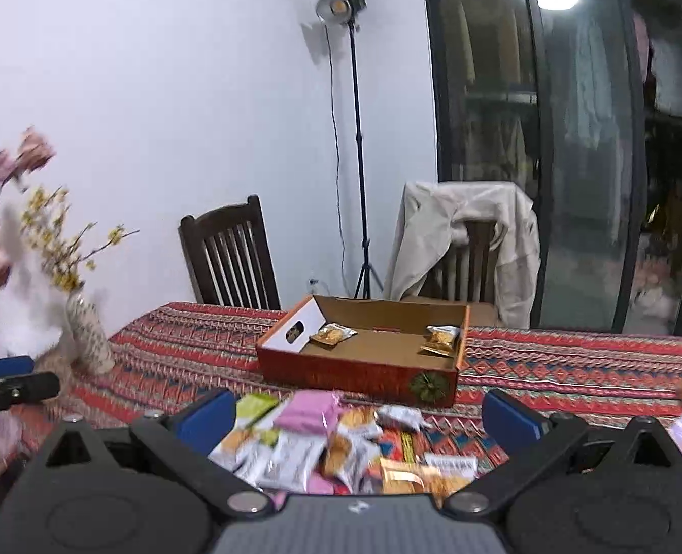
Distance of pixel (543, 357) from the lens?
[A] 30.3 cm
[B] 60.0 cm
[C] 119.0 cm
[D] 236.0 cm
B
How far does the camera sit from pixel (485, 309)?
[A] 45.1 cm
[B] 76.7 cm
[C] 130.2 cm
C
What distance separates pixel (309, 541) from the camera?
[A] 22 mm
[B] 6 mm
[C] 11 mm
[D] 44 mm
D
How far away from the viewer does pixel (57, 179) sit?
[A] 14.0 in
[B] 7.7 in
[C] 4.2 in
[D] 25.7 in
D
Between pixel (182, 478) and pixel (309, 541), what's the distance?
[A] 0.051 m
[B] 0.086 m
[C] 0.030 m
C
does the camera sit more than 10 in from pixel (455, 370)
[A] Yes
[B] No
A
